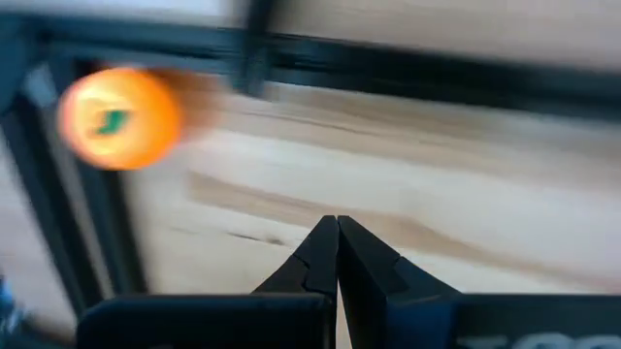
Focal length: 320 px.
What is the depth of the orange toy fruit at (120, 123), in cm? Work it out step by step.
Physical span ~ 4.9 cm
Edges: (120, 68), (120, 169)
Span in pixels = 169 - 68 = 101 px
Distance from the camera = focal length * physical span / span in pixels = 320 * 4.9 / 101 = 15.5 cm
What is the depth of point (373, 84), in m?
0.14
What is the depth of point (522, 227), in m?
0.16
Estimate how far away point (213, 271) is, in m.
0.25
